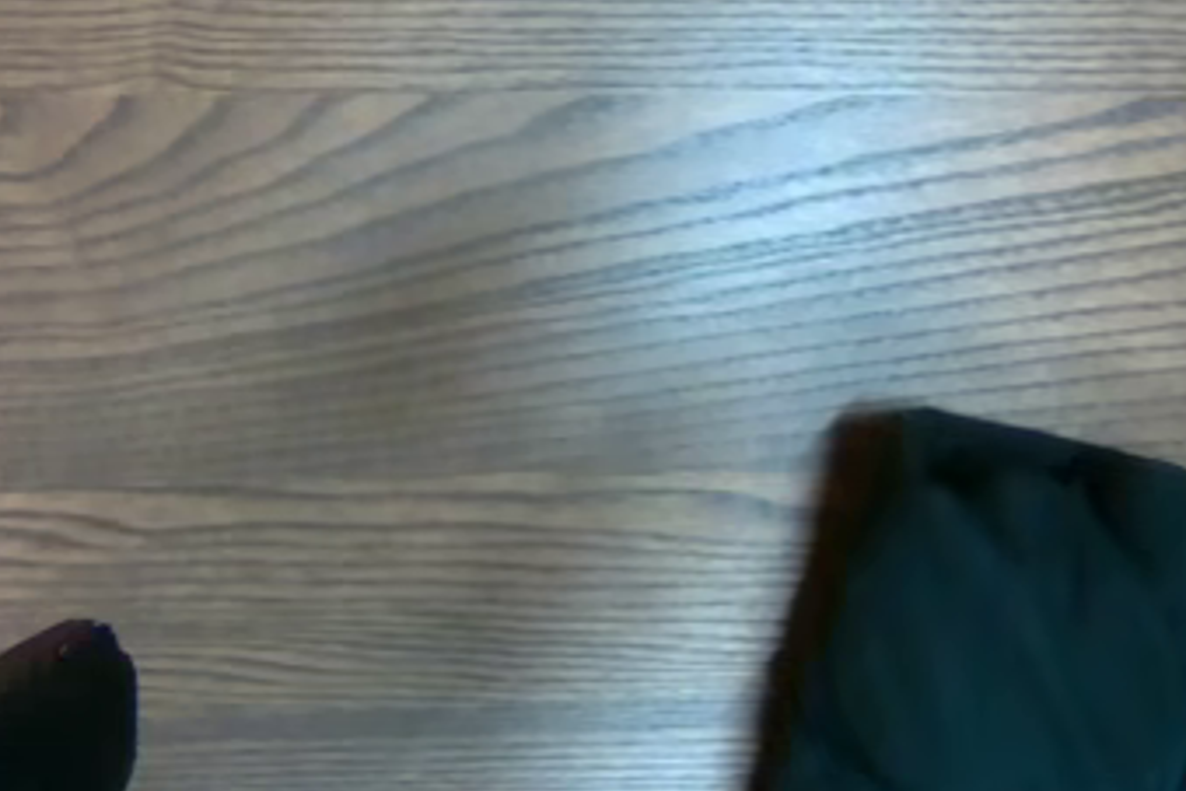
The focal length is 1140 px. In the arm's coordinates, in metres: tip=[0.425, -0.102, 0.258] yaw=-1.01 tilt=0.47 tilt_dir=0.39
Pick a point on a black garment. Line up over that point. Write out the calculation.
Black garment: pixel (1054, 579)
Spot straight below the gripper: (606, 396)
Error right in the image ≈ 0.134 m
Error up in the image ≈ -0.051 m
Image right, in the arm's axes = (cos(yaw), sin(yaw)) = (cos(-1.01), sin(-1.01)) = (0.532, -0.847)
Image up, in the arm's axes = (-sin(yaw), cos(yaw)) = (0.847, 0.532)
Move = error right · image right + error up · image up = 0.134 · (0.532, -0.847) + (-0.051) · (0.847, 0.532) = (0.028, -0.141) m
Target = tip + move = (0.425, -0.102) + (0.028, -0.141) = (0.453, -0.243) m
Distance to move = √(0.028² + (-0.141)²) = 0.144 m
Already lined up (within 0.02 m)? 0.144 ≥ 0.02, so no
